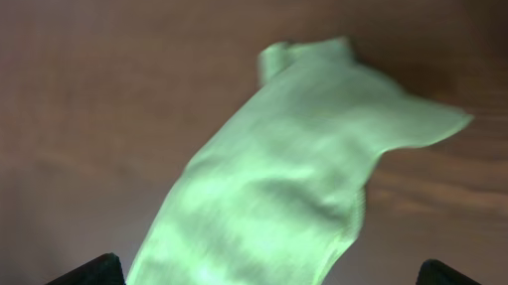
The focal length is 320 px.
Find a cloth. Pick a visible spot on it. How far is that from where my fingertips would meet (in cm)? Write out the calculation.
Where the fingertips would meet: pixel (266, 282), depth ≈ 9.5 cm
Cloth: pixel (255, 226), depth ≈ 25.9 cm
Forward = object depth - fingertip depth = 25.9 - 9.5 = 16.4 cm
Right of the fingertips ≈ -0.9 cm
Down from the fingertips ≈ 1.5 cm
Total distance = sqrt(forward^2 + right^2 + down^2) = sqrt(16.4^2 + (-0.9)^2 + 1.5^2) = 16.5 cm
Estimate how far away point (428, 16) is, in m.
0.271
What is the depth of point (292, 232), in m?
0.254
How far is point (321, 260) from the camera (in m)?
0.255
